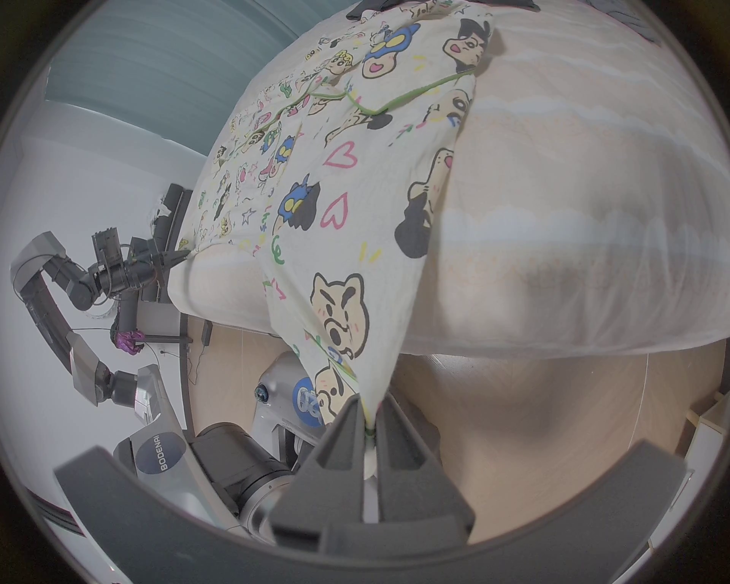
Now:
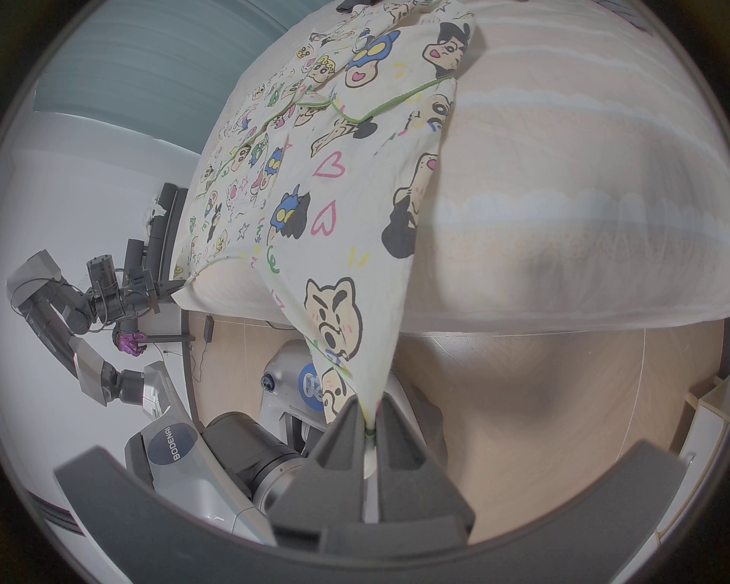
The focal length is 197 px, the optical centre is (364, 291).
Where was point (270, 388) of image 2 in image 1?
[264, 399]
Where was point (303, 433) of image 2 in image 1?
[296, 447]
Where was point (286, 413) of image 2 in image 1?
[279, 426]
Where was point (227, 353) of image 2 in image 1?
[223, 358]
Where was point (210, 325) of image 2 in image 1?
[208, 328]
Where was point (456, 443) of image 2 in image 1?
[452, 462]
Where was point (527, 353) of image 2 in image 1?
[528, 373]
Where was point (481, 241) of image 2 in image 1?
[492, 270]
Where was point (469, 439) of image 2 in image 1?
[466, 459]
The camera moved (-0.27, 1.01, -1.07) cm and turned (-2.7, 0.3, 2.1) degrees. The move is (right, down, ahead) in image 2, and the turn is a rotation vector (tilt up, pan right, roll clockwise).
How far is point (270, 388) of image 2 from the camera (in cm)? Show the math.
In image 1: (264, 399)
Lens distortion: too large to triangulate
Estimated depth ≈ 40.7 cm
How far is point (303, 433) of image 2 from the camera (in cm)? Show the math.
In image 1: (296, 447)
Lens distortion: too large to triangulate
Estimated depth ≈ 42.6 cm
